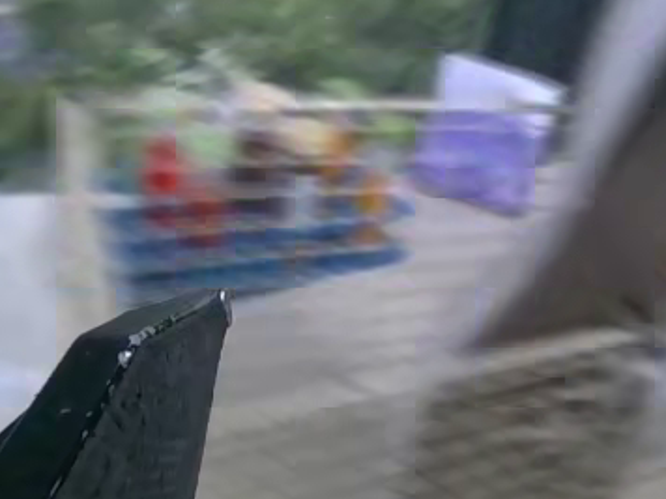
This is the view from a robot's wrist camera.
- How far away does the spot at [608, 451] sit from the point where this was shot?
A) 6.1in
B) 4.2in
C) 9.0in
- C)
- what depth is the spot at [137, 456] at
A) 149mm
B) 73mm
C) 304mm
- B)
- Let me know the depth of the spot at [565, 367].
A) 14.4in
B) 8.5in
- B)
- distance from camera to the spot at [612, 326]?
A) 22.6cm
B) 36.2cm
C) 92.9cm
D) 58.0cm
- A)
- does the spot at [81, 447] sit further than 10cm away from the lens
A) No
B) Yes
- A)
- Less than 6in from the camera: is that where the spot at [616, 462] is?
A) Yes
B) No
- B)
